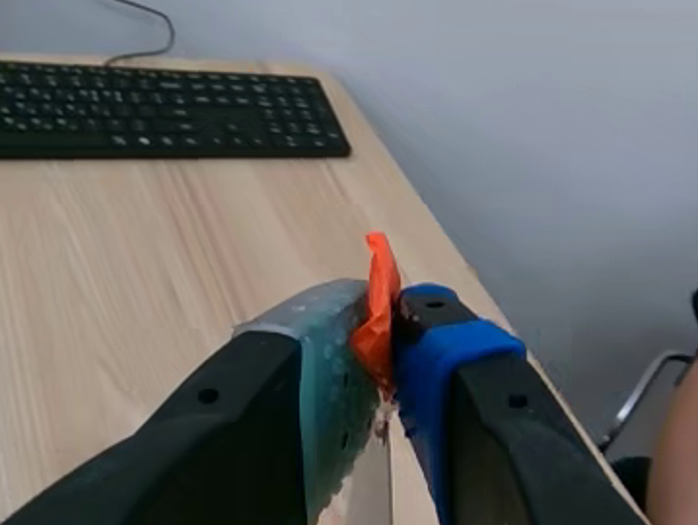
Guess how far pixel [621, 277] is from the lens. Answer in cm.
Its depth is about 88.6 centimetres.
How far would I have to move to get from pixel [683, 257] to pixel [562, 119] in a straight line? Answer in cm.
They're about 22.1 centimetres apart.
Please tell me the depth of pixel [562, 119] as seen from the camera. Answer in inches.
Depth: 31.4 inches.
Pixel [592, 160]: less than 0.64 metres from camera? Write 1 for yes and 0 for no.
0
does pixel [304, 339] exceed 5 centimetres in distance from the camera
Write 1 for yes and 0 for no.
1
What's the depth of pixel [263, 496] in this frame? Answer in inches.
It's about 3.8 inches away.
